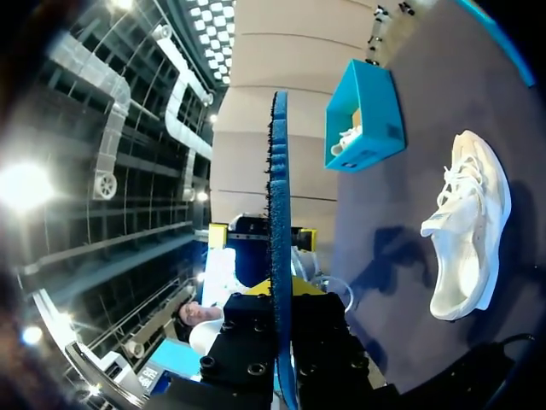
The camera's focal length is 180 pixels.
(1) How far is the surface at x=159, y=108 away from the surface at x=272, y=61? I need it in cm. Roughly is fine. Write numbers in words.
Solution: five hundred thirty-five centimetres
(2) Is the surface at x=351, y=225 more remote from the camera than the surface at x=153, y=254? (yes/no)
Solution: no
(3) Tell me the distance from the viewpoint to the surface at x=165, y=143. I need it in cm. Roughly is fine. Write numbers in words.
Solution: five hundred thirty-six centimetres
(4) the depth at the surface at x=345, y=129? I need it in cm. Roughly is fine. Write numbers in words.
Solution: seventy-four centimetres
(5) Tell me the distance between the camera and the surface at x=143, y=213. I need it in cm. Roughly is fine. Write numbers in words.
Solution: five hundred four centimetres
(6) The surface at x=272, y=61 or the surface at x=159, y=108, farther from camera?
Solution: the surface at x=159, y=108
